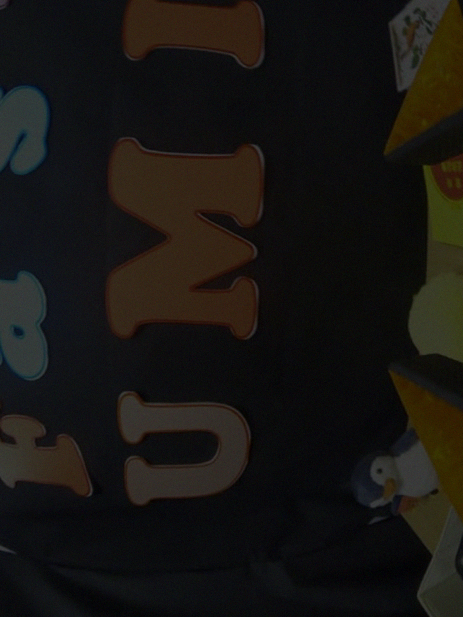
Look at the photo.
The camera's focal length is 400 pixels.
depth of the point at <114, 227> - 0.675 m
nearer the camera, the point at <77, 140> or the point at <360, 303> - the point at <77, 140>
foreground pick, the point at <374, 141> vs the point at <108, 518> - the point at <374, 141>
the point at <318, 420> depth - 0.850 m
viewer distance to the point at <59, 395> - 0.760 m
